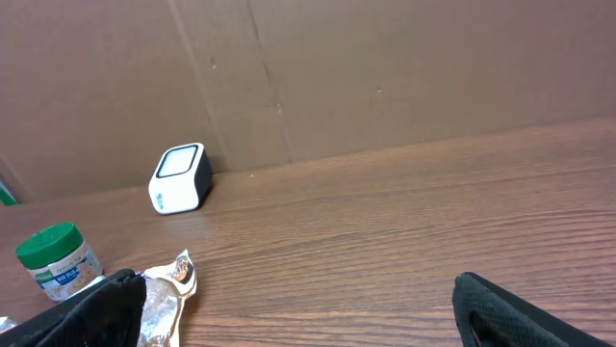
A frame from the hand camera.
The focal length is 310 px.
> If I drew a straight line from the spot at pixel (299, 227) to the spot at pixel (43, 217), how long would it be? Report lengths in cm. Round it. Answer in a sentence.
As the crow flies, the spot at pixel (299, 227) to the spot at pixel (43, 217) is 65 cm.
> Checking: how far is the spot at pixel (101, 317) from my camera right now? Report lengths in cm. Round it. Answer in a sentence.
The estimated depth of the spot at pixel (101, 317) from the camera is 7 cm.
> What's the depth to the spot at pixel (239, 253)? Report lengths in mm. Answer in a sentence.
Along the camera's viewing axis, the spot at pixel (239, 253) is 418 mm out.
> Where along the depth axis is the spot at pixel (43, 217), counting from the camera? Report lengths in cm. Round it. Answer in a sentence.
The spot at pixel (43, 217) lies at roughly 71 cm from the camera.
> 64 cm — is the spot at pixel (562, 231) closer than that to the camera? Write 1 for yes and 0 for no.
1
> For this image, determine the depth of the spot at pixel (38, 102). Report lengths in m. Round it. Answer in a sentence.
The spot at pixel (38, 102) lies at roughly 0.70 m from the camera.
